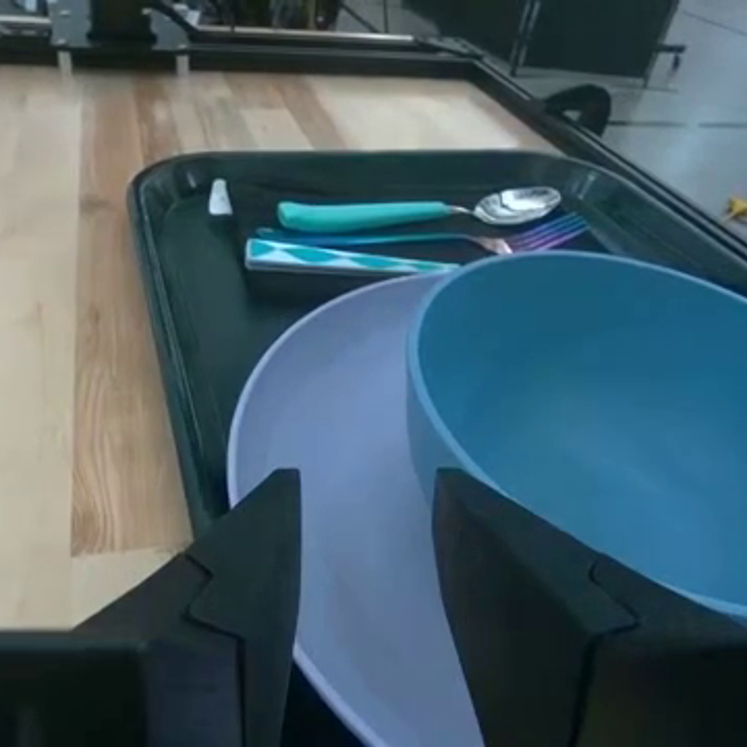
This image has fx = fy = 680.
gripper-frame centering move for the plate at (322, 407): Left by 0.1in, then down by 2.3in.
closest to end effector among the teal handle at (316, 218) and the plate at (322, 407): The plate.
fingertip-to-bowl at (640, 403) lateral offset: Right by 5.0in.
